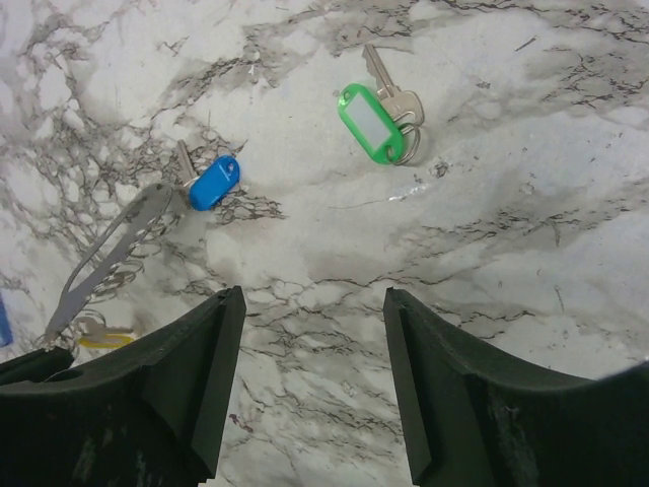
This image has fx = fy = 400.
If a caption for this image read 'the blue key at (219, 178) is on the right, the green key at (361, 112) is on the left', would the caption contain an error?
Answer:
yes
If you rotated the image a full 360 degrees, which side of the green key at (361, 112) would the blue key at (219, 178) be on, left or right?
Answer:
left
